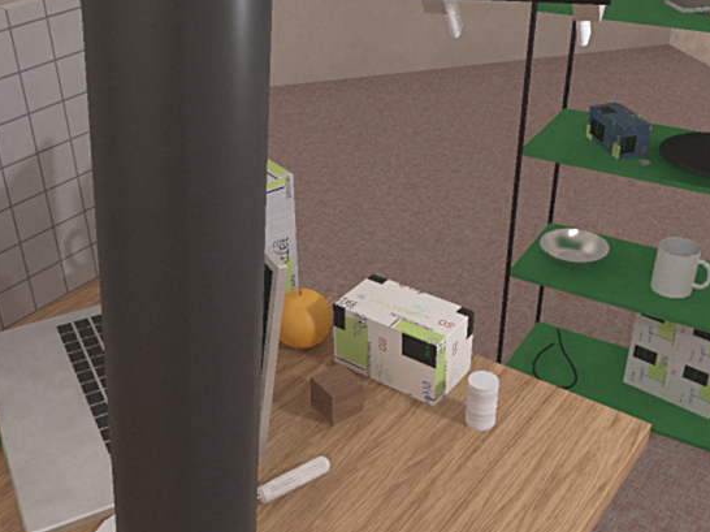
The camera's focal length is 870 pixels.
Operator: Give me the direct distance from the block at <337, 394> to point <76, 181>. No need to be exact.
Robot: 50 centimetres
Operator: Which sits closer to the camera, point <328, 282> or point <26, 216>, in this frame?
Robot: point <26, 216>
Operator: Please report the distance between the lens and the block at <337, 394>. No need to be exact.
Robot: 80 centimetres
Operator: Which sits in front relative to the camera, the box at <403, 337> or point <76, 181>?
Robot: the box at <403, 337>
